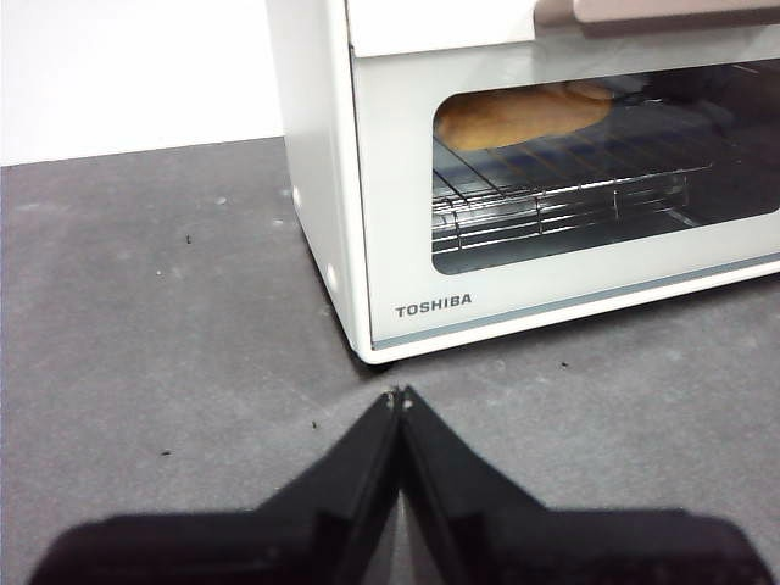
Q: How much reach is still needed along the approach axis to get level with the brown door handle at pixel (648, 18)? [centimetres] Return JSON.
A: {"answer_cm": 12.1}
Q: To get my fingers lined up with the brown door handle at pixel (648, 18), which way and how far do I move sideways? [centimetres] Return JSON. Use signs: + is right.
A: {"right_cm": 9.0}
